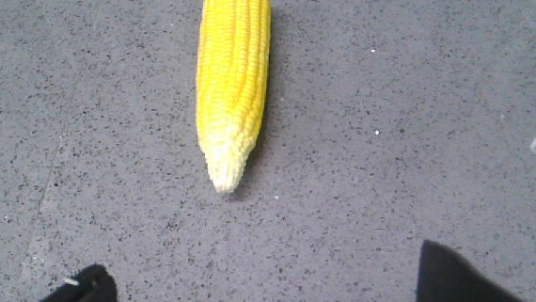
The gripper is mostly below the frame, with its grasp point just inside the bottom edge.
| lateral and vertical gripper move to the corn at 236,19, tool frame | left: 22 mm, up: 54 mm |
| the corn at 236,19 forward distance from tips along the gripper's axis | 239 mm |
